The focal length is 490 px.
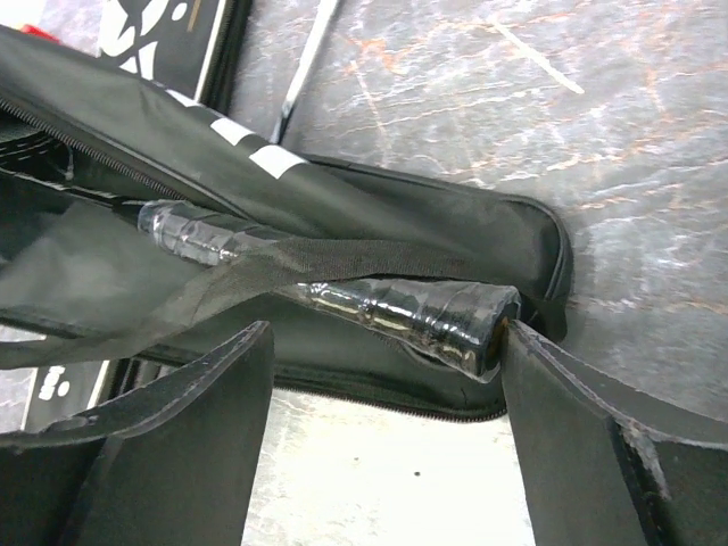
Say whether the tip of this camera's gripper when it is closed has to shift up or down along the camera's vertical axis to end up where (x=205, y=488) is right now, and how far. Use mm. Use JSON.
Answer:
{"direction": "down", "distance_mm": 24}

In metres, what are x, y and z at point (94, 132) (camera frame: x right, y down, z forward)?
(-0.136, -0.071, 0.256)

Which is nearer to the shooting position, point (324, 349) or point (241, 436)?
point (241, 436)

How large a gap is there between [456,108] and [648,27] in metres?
0.088

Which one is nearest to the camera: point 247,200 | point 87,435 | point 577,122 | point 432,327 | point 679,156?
point 87,435

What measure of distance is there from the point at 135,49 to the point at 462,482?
18.13 inches

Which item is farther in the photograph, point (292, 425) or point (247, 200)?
point (292, 425)

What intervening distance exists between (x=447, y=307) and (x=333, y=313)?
4.5cm

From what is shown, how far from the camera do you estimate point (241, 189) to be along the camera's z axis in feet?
0.775

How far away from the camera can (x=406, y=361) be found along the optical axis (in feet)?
0.730

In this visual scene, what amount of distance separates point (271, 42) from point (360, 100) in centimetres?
11.2

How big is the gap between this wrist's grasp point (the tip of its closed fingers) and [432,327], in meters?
0.015

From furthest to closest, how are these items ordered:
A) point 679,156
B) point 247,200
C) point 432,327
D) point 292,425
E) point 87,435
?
1. point 292,425
2. point 247,200
3. point 679,156
4. point 432,327
5. point 87,435

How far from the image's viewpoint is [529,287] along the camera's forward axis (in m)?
0.192

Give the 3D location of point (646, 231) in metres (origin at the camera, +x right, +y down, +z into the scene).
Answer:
(0.107, -0.016, 0.179)

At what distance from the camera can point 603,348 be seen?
179mm

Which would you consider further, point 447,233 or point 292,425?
point 292,425

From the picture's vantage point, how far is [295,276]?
18.7cm

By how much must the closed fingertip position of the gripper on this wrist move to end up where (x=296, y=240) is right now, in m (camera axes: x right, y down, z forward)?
(-0.033, -0.030, 0.048)

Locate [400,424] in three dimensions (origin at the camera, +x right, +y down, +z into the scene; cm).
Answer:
(1.7, 6.9, 22.3)

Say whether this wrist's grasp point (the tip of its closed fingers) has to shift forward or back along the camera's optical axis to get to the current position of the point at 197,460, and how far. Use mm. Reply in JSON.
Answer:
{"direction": "back", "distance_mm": 56}

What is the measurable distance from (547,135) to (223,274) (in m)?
0.154

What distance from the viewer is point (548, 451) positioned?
0.103 m

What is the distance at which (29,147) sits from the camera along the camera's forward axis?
13.03 inches

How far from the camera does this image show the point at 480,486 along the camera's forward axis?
7.69 inches

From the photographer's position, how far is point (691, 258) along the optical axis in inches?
6.63

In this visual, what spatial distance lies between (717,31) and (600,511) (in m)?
0.192
